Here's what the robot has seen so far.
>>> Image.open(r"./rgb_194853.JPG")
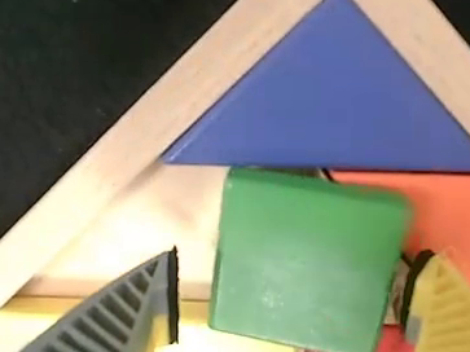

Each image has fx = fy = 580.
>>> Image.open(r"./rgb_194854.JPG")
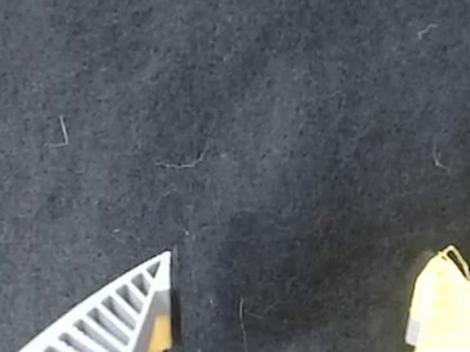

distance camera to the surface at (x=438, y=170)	0.13 metres
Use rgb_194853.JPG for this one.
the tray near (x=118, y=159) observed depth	0.14 metres
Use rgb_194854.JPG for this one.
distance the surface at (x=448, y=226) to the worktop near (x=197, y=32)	0.08 metres
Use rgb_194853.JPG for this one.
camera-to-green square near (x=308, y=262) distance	0.13 metres
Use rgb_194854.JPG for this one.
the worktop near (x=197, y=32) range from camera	0.15 metres
